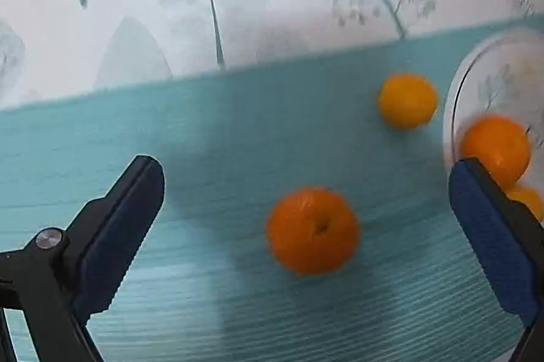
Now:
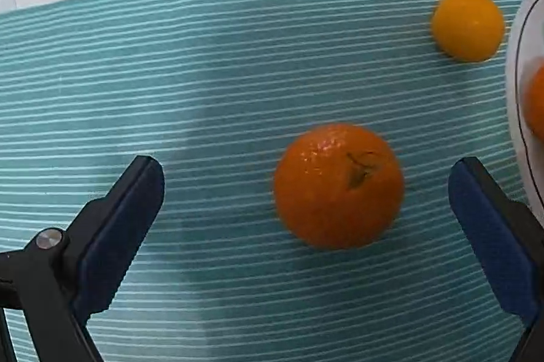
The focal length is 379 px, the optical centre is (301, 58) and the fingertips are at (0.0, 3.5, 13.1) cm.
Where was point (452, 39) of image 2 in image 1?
[392, 115]
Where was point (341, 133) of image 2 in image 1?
[310, 197]
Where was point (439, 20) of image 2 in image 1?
[382, 100]
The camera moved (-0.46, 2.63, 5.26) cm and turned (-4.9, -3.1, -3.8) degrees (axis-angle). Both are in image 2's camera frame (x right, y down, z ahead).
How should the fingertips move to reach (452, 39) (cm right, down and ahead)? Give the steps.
In image 1: (392, 115)
Lens distortion: too large to triangulate
Estimated depth ≈ 15.8 cm
Right of the camera ≈ 6.7 cm
Down from the camera ≈ -0.8 cm
Offset = (right, down, depth) - fingertips = (6.7, -0.8, 15.8) - (0.0, 3.5, 13.1) = (6.7, -4.3, 2.7) cm
Between the fingers? no
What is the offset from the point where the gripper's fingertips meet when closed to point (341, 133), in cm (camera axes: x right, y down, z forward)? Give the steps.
In image 1: (310, 197)
Lens distortion: too large to triangulate
Estimated depth ≈ 12.4 cm
Right of the camera = (x - centre x) · depth / focal length = (341 - 301) · 12.4 / 379 = 1.3 cm
Down from the camera = (y - centre y) · depth / focal length = (133 - 58) · 12.4 / 379 = 2.5 cm
Offset = (right, down, depth) - fingertips = (1.3, 2.5, 12.4) - (0.0, 3.5, 13.1) = (1.3, -1.0, -0.7) cm
Between the fingers? maybe
